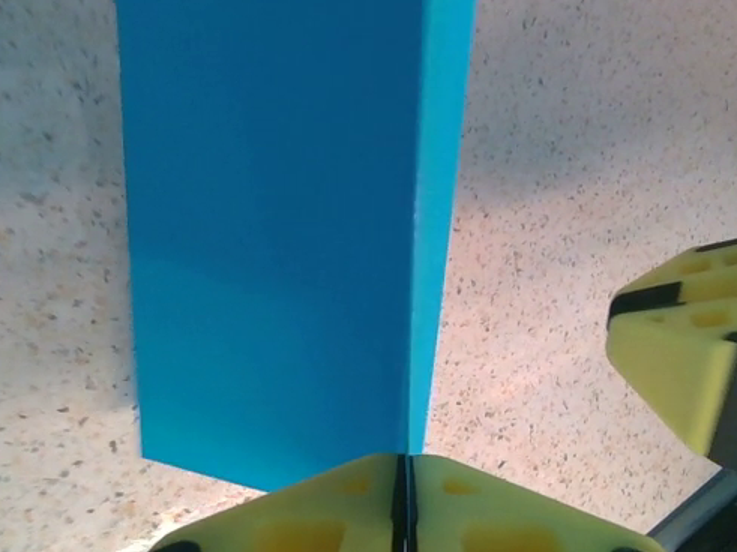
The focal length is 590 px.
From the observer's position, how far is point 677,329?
15.3 centimetres

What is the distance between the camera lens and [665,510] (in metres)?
0.375

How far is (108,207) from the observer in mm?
217

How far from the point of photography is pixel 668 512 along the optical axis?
0.377 meters

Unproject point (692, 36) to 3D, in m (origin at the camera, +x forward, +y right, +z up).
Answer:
(0.394, 0.228, 0.168)

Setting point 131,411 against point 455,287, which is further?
point 455,287

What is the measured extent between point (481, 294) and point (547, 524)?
0.778 ft

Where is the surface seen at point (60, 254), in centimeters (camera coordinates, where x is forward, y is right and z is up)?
(21.0, -10.8, 0.8)

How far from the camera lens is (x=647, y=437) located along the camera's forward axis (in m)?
0.367

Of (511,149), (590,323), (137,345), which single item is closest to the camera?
(137,345)

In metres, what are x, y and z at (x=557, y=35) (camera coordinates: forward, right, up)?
(0.329, 0.109, 0.139)

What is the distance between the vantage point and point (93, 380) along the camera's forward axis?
21.5 cm

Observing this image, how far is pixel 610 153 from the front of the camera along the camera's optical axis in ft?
1.148

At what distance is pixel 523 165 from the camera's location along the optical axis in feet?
1.035

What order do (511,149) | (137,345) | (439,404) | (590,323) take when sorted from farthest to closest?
(590,323), (511,149), (439,404), (137,345)

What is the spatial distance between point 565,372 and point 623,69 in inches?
7.64

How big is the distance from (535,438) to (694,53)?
29.2cm

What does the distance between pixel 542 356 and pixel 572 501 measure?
0.089m

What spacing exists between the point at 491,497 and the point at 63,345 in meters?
0.184

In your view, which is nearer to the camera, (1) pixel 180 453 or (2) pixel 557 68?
(1) pixel 180 453

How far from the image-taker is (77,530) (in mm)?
212

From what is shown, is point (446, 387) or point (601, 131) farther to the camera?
point (601, 131)
